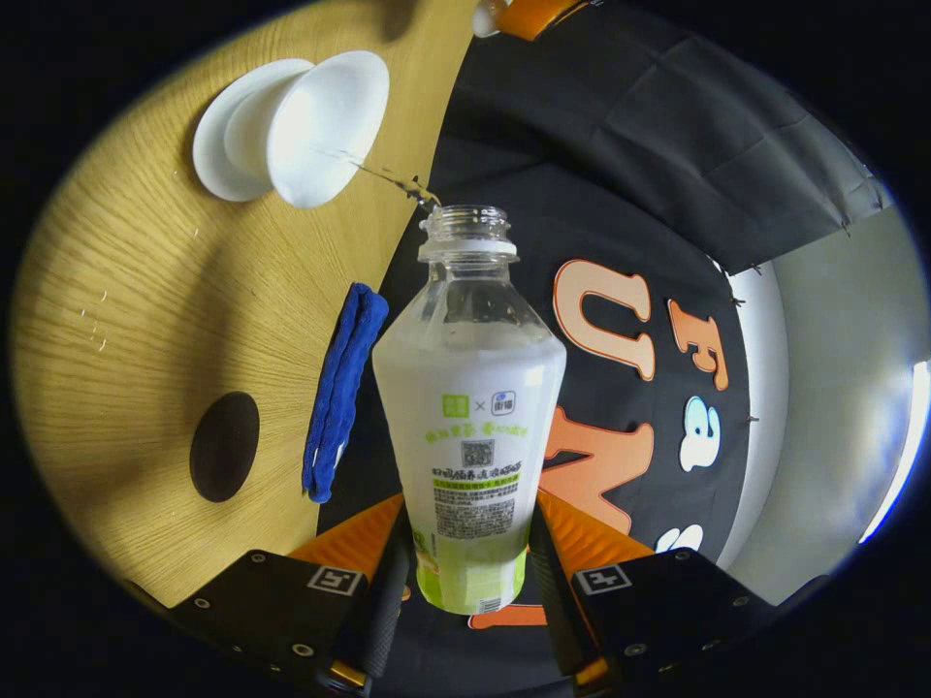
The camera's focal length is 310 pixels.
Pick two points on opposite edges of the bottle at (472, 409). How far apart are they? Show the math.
Actual span ≈ 5.0 cm
Edge pixels: (380, 392), (549, 424)
Span in pixels = √((549 − 380)² + (424 − 392)²) = 172 px
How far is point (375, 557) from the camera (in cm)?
7.7
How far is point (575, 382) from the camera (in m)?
0.61
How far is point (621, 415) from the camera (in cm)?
61.5
